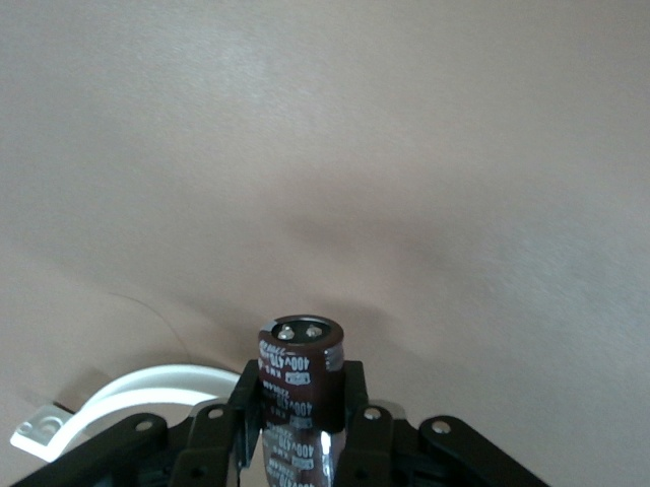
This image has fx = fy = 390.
- Along the viewing direction, how far away is the surface at (242, 367)? No need to be exact.
- Its depth is about 206 mm.
- What is the distance between the camera and the capacitor at (299, 391)? No need to be exact.
- About 124 mm from the camera.
- Is the surface at (275, 363) nearer than 60 mm to the camera or not?
- no
